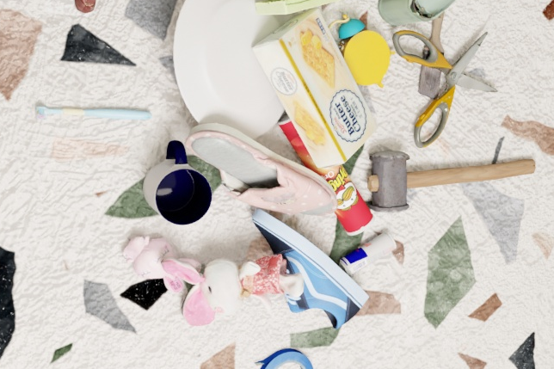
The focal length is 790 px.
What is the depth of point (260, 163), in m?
1.104
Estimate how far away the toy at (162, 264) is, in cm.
114.2
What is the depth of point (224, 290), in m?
1.098
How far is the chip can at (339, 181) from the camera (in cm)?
122.0
